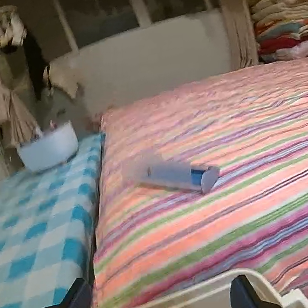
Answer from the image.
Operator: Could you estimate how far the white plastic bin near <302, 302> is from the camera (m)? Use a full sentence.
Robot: The camera depth at the white plastic bin near <302, 302> is 0.15 m.
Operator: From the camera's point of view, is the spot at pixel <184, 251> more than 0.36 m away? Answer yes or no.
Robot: No
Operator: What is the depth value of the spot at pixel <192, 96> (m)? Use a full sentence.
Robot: As far as I can tell, the spot at pixel <192, 96> is 1.08 m from the camera.
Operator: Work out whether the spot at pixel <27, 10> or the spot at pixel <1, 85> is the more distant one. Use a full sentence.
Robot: Checking the spot at pixel <27, 10> against the spot at pixel <1, 85>, the farther from the camera turns out to be the spot at pixel <27, 10>.
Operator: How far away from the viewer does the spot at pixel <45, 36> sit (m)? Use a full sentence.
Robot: The spot at pixel <45, 36> is at a depth of 2.38 m.
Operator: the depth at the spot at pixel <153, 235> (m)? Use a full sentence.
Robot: The depth of the spot at pixel <153, 235> is 0.31 m.
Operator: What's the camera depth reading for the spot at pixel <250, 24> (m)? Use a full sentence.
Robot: The estimated depth of the spot at pixel <250, 24> from the camera is 2.36 m.
